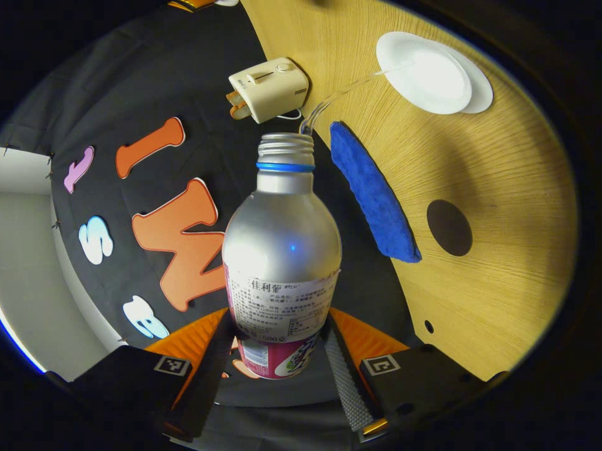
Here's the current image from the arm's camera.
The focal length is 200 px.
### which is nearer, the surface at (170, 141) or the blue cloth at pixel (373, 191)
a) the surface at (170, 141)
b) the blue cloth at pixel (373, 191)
b)

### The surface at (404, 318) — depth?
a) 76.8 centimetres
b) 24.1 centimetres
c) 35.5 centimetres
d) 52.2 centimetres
d)

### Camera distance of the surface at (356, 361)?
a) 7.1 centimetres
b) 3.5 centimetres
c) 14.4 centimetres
a)

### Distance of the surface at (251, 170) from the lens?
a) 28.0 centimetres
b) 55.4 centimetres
b)

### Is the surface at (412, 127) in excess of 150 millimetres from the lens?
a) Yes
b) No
a)

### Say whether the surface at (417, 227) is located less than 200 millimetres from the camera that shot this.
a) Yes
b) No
b)

